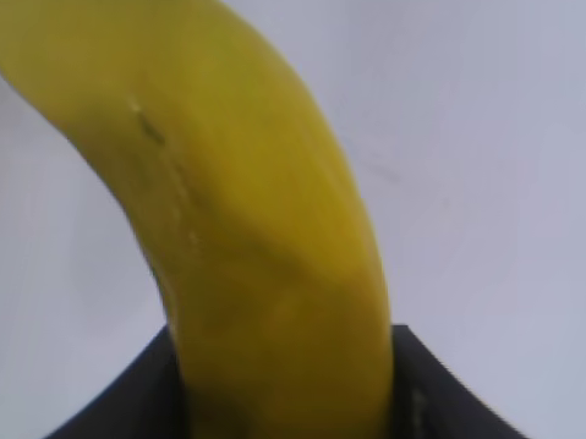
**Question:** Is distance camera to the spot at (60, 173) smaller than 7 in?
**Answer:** No

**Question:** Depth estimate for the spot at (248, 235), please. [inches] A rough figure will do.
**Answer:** 3

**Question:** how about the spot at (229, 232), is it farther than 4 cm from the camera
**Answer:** Yes

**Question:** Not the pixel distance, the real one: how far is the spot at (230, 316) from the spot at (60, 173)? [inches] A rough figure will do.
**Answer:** 10

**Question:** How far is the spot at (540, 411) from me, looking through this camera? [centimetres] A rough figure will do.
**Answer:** 32

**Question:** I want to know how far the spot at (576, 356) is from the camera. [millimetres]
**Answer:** 327

